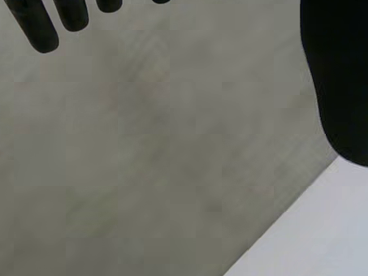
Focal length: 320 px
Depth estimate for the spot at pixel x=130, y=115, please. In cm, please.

58.7 centimetres

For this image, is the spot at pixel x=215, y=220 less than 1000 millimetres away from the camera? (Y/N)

Y

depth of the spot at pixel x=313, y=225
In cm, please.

58.8 centimetres

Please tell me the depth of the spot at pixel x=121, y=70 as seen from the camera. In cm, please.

59.3 centimetres

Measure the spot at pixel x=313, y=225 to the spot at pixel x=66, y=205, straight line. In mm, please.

432 millimetres

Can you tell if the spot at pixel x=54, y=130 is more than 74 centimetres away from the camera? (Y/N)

N

